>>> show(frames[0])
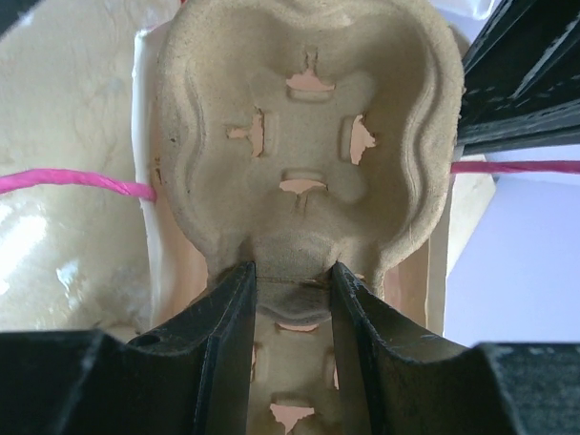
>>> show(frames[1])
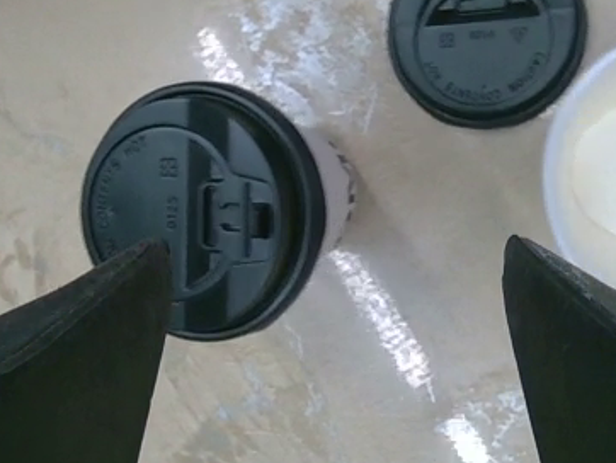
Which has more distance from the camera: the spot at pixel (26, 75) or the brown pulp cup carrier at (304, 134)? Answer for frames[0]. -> The spot at pixel (26, 75).
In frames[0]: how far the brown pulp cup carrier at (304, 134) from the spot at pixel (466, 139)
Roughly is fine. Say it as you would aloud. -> Sixty-four millimetres.
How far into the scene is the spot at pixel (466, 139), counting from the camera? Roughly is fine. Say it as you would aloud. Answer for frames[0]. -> One hundred thirty-seven millimetres.
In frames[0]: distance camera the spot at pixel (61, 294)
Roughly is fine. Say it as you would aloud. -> Three hundred twenty-two millimetres.
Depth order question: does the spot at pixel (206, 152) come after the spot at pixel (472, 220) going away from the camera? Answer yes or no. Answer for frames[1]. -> No.
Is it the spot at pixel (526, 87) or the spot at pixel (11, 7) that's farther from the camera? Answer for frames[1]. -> The spot at pixel (11, 7).
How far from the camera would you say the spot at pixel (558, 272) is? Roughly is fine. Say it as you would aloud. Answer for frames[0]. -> Six hundred twenty millimetres.
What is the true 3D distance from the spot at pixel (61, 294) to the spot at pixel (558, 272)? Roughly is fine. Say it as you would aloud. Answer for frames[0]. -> Seven hundred nineteen millimetres.
